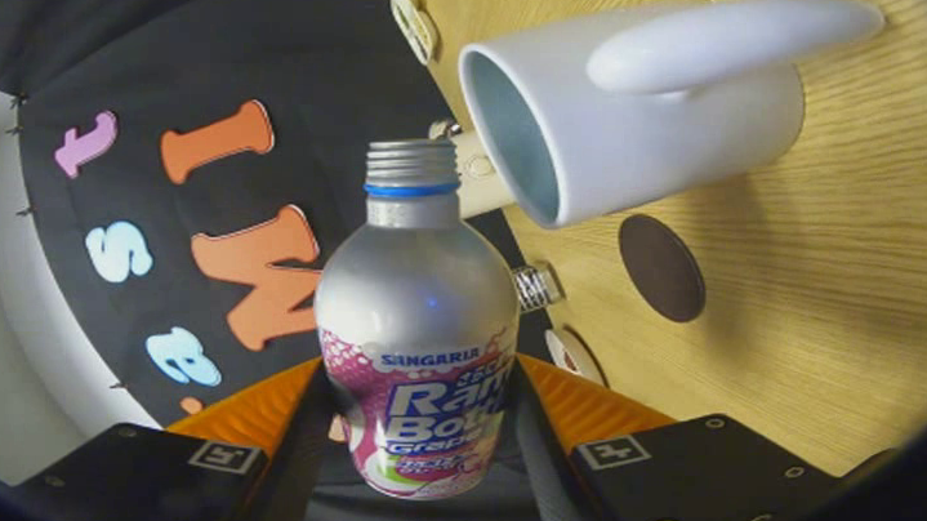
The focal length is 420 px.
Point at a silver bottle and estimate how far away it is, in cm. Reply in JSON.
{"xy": [415, 292], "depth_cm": 10.3}
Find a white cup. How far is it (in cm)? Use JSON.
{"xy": [598, 108], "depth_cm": 7.6}
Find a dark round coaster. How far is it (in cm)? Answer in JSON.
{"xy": [662, 266], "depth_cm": 19.4}
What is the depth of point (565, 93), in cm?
7.6
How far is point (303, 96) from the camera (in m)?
0.78
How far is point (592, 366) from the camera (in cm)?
37.9
